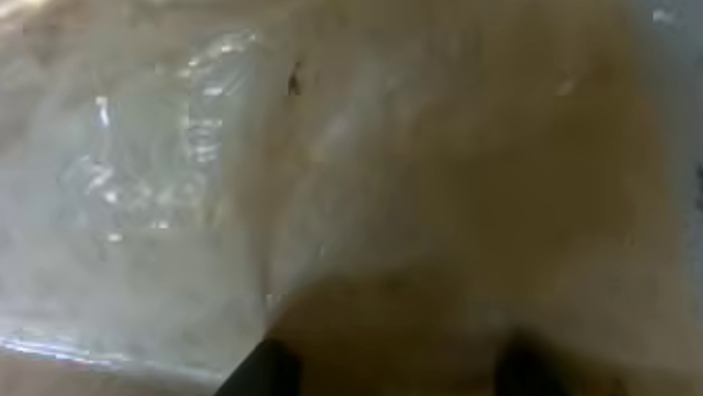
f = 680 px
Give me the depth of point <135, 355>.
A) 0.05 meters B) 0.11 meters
B
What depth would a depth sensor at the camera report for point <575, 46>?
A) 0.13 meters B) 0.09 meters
B
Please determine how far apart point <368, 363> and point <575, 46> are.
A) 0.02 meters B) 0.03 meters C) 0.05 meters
C
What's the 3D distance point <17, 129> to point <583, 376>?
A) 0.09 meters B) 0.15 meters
A
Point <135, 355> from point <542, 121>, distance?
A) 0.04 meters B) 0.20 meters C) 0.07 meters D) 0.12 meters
C
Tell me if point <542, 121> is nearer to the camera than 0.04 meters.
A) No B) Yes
A
